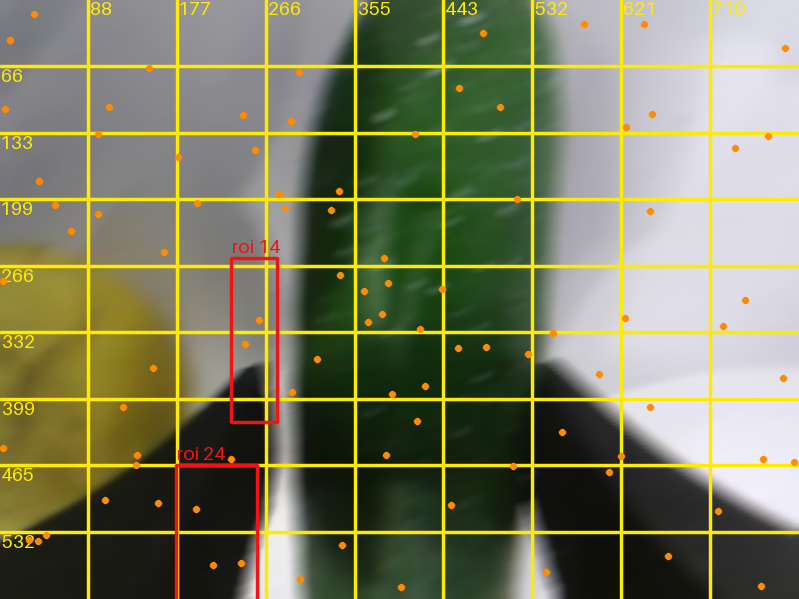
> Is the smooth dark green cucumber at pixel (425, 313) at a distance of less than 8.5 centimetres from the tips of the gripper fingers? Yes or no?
yes
